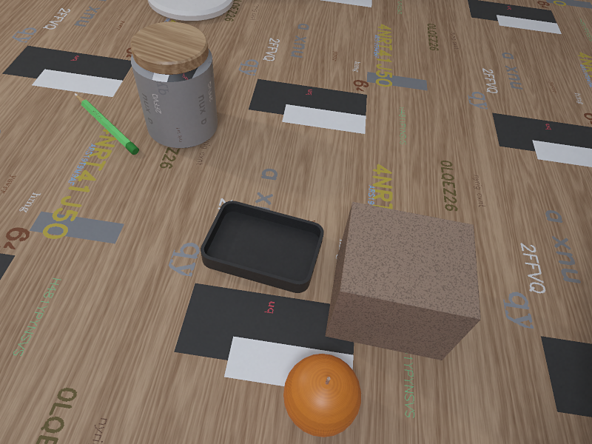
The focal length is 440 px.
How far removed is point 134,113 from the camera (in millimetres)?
571

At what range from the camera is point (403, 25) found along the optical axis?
29.76 inches

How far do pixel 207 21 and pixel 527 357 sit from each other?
0.65m

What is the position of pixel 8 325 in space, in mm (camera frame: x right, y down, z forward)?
(-254, 91, 393)

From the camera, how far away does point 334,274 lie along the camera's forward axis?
0.45 m

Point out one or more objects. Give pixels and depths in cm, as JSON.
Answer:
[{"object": "tray", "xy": [263, 246], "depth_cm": 45.9}, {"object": "pencil", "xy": [109, 126], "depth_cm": 54.0}, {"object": "box", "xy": [404, 282], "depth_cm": 34.7}, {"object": "jar", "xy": [175, 83], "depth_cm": 46.2}]

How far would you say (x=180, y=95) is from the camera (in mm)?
473

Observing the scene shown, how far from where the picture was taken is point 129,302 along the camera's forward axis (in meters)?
0.41

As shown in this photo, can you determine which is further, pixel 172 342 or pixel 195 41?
pixel 195 41

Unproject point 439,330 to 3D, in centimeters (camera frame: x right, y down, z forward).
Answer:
(11.6, 8.8, 35.9)

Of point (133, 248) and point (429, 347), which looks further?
point (133, 248)

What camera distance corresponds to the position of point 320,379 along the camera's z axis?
329 millimetres

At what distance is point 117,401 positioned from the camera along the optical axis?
362mm

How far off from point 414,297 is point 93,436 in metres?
0.27

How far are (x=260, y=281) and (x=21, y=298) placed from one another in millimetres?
219

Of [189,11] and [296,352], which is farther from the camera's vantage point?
[189,11]

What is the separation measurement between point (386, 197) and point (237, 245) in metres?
0.18

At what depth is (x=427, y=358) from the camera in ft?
1.32
